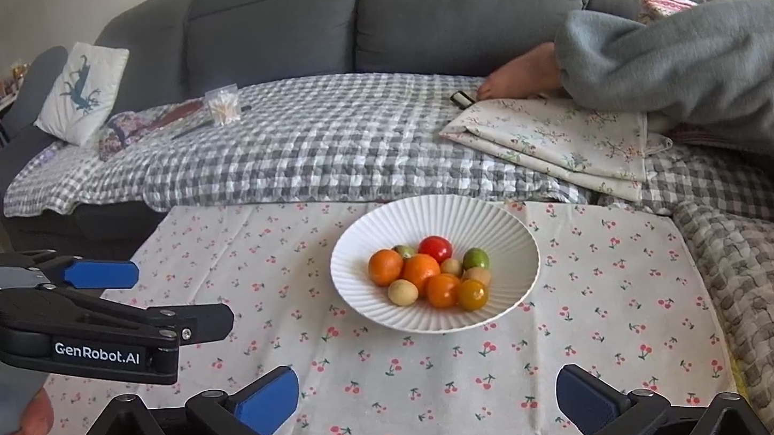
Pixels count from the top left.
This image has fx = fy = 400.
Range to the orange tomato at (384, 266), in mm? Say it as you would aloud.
three hundred ninety-six millimetres
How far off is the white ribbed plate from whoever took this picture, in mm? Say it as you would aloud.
four hundred seventy-two millimetres
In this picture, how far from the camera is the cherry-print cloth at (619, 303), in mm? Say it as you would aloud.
three hundred ninety millimetres
